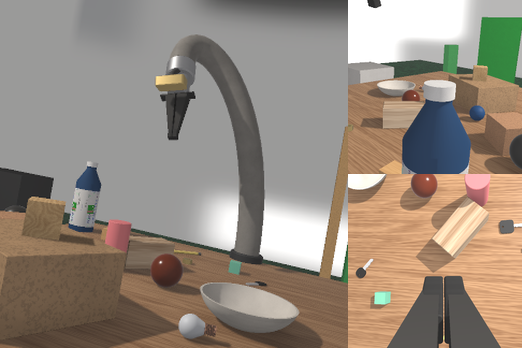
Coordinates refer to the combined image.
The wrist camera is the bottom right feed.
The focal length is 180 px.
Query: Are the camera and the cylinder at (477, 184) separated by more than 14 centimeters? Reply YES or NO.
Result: YES.
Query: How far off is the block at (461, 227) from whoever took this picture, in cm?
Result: That's 33.6 centimeters.
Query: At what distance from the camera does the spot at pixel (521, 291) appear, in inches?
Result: Close to 14.0 inches.
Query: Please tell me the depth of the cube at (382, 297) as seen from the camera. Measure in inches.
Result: About 15.7 inches.
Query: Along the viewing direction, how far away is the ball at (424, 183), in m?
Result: That's 0.361 meters.
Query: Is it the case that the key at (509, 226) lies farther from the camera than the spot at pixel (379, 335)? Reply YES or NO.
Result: NO.
